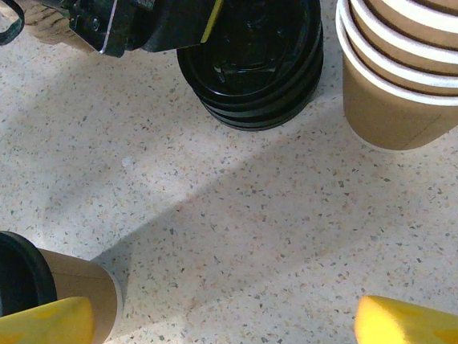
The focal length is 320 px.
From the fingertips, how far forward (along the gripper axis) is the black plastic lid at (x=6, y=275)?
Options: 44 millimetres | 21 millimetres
44 millimetres
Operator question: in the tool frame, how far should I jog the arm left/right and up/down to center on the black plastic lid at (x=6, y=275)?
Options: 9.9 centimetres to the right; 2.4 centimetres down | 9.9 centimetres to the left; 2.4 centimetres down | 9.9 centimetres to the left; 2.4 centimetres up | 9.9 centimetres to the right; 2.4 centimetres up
9.9 centimetres to the left; 2.4 centimetres down
